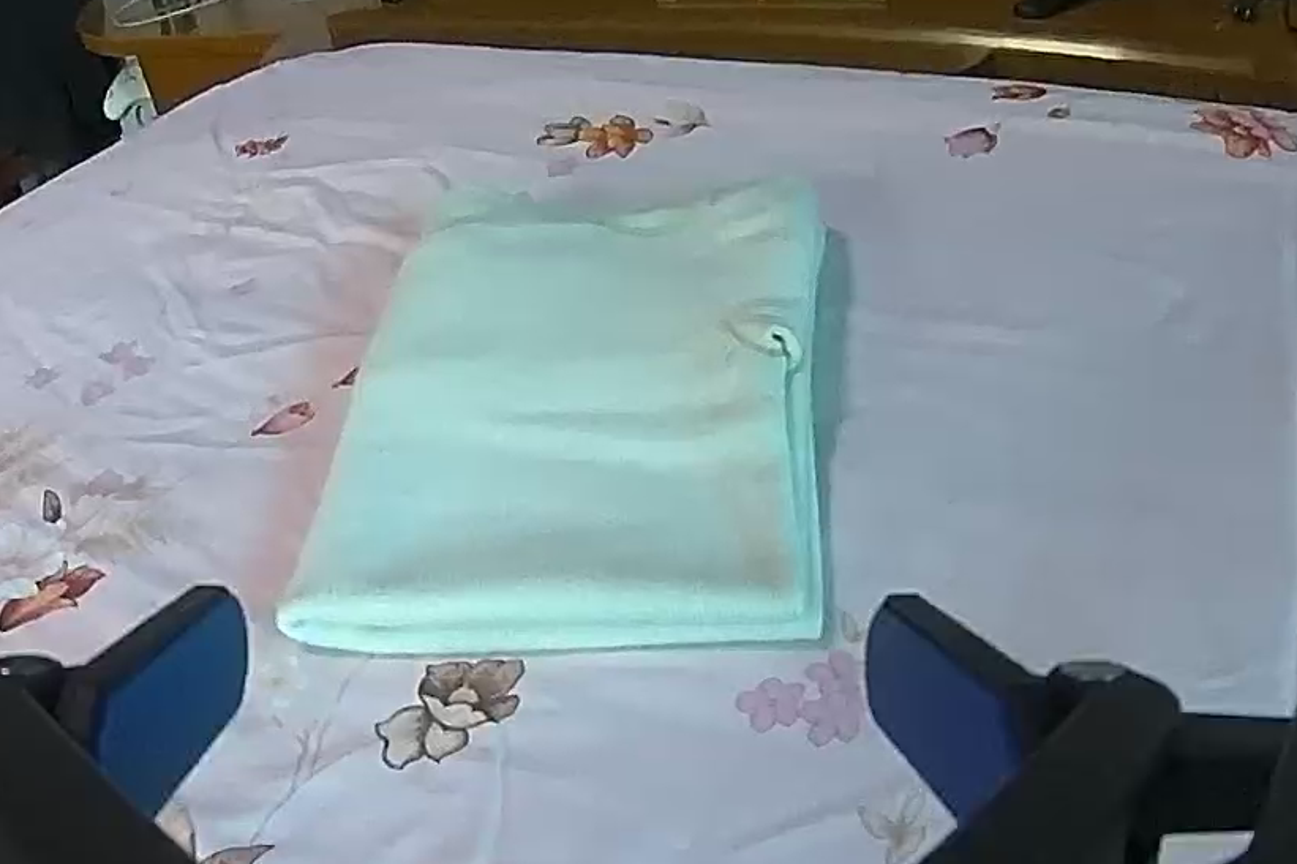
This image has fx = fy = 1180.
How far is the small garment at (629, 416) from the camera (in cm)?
47.3
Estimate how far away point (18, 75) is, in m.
2.13
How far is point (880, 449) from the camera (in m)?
0.45
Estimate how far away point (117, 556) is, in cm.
47.1
